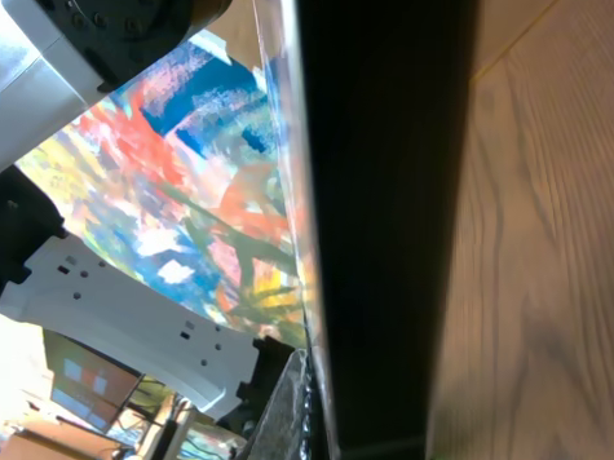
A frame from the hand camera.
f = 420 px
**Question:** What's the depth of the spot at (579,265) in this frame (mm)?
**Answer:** 319 millimetres or so.

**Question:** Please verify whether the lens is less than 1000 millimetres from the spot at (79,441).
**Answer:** No.

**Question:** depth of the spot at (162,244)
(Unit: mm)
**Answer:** The camera is 1275 millimetres from the spot at (162,244).

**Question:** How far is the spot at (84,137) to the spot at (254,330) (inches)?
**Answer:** roughly 32.2 inches

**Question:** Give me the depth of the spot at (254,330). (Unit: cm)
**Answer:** Roughly 148.9 centimetres.

